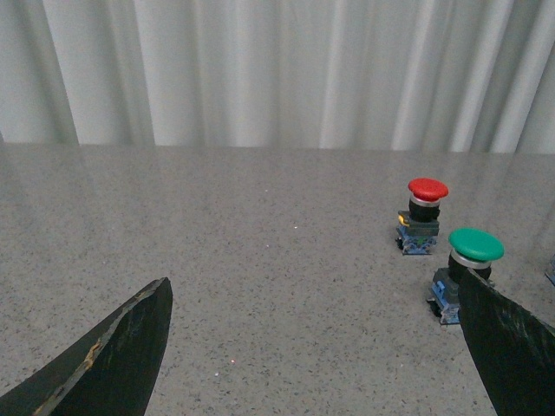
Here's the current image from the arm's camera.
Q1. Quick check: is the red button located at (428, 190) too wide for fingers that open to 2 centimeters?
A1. Yes.

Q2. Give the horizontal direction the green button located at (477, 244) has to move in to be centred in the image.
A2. left

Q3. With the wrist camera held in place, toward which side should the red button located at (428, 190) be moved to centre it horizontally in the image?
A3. left

